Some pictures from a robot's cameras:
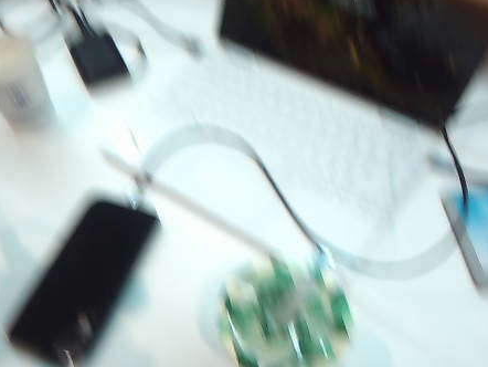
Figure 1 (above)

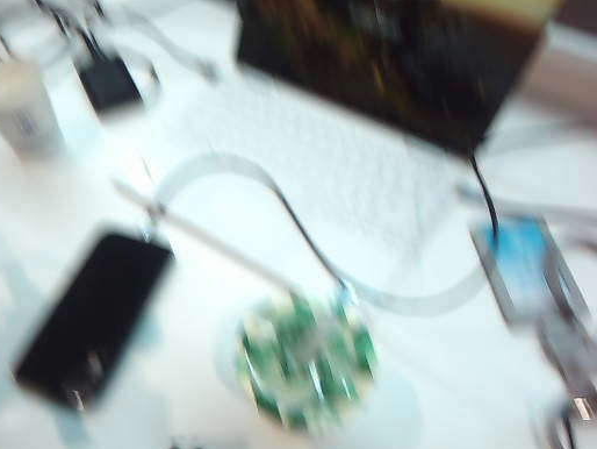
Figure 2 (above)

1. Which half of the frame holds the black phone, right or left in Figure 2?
left
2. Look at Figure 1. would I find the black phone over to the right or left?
left
